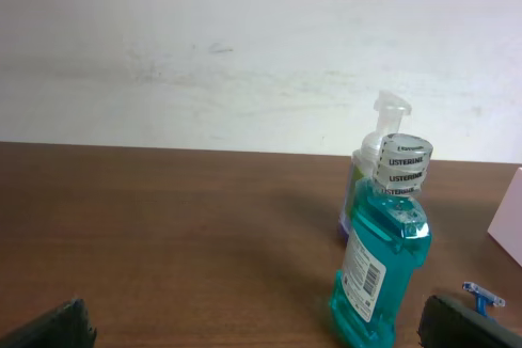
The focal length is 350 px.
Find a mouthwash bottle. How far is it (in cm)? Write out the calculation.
Pixel: (389, 243)
Endpoints: (349, 238), (426, 255)
Apparent span = √((426 - 349)² + (255 - 238)²) = 79 px
Real span ≈ 5.3 cm
Distance = focal length · real span / apparent span = 350 · 5.3 / 79 = 23.5 cm
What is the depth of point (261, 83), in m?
0.570
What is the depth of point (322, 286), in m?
0.345
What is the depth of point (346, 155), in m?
0.642
